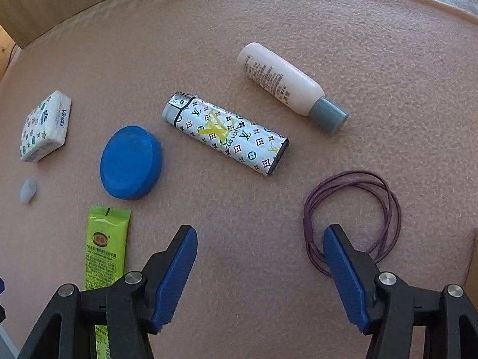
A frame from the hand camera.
Q1. In image coordinates, is the blue lid located right or left of the patterned lighter?
A1. left

Q2. Robot gripper fingers open to 5.5 cm: is the patterned lighter narrow enough to fit between them? Return a boolean.
A2. true

